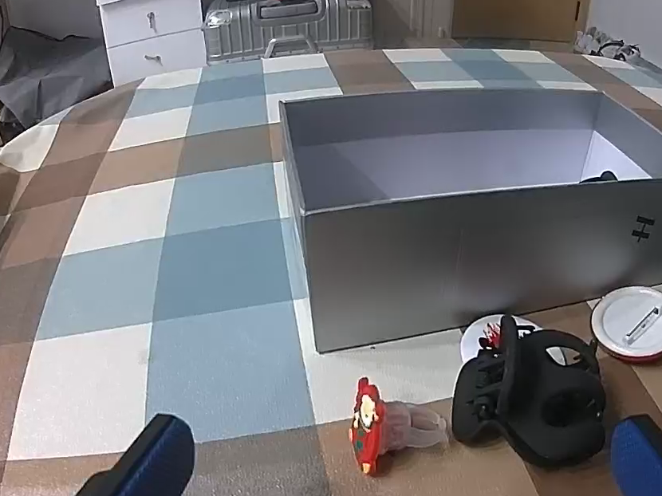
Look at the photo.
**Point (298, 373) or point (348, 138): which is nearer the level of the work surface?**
Point (298, 373).

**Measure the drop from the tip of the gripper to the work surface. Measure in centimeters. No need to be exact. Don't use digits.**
Three centimetres.

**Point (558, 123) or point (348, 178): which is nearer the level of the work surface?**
Point (348, 178).

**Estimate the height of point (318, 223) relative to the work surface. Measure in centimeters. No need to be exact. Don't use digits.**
Six centimetres.

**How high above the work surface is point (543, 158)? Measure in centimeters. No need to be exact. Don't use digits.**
Two centimetres.

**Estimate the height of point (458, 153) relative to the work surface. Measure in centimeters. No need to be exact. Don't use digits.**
Three centimetres.

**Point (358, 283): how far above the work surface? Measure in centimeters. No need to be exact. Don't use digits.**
Three centimetres.

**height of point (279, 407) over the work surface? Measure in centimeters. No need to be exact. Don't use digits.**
Zero centimetres.

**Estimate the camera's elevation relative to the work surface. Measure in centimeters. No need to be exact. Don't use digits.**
Fifteen centimetres.

